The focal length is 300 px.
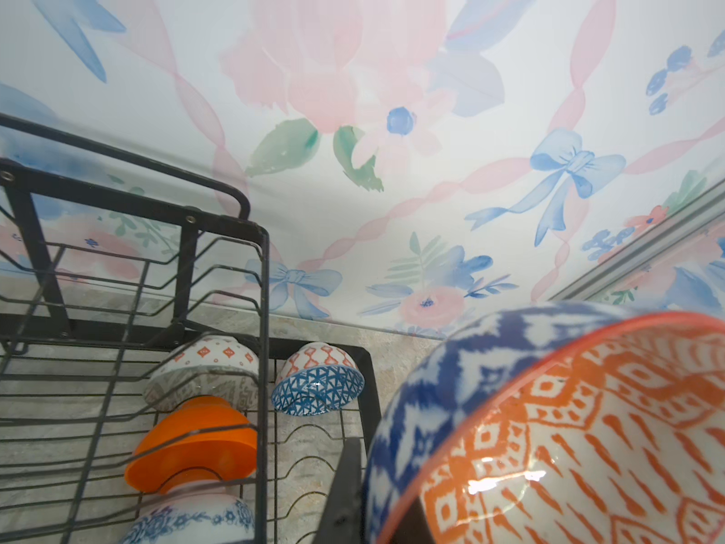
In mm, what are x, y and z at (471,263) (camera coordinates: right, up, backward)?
(181, 12, -502)

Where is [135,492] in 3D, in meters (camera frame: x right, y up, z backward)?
(-0.219, -0.199, -0.295)

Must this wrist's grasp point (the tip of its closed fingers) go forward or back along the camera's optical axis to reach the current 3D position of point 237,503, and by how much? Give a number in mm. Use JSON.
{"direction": "forward", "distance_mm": 165}

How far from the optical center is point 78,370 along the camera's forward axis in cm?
34.1

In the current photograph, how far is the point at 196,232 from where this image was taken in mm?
241

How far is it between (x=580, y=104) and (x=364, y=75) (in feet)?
0.790

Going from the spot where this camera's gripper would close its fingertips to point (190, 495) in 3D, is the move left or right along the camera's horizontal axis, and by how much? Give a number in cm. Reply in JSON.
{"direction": "left", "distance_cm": 14.2}

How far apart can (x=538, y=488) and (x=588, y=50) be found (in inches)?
14.28

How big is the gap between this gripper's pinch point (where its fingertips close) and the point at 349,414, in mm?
371

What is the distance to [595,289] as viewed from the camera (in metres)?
0.550

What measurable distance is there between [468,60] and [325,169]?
0.172 m

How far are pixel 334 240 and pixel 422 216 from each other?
0.410ft

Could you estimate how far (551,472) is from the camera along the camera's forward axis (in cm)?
11.5

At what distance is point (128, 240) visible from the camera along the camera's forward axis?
378 mm

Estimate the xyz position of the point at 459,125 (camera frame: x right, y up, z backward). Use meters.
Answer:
(0.106, 0.147, -0.331)

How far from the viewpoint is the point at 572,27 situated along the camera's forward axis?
278mm

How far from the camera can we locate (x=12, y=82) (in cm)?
25.5

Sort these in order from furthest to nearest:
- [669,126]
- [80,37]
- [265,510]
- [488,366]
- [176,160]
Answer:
[669,126]
[176,160]
[80,37]
[265,510]
[488,366]

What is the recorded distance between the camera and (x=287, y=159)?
33.4 cm

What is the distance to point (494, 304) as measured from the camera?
23.82 inches

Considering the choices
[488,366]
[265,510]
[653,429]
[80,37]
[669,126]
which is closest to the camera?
[488,366]

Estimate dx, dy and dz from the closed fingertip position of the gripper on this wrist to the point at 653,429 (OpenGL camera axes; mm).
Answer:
(93, 5, -3)

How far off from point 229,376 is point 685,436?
318mm

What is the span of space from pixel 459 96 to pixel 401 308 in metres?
0.350

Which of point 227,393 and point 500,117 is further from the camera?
point 500,117

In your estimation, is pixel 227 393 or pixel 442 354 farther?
pixel 227 393

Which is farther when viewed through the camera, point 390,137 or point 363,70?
point 390,137
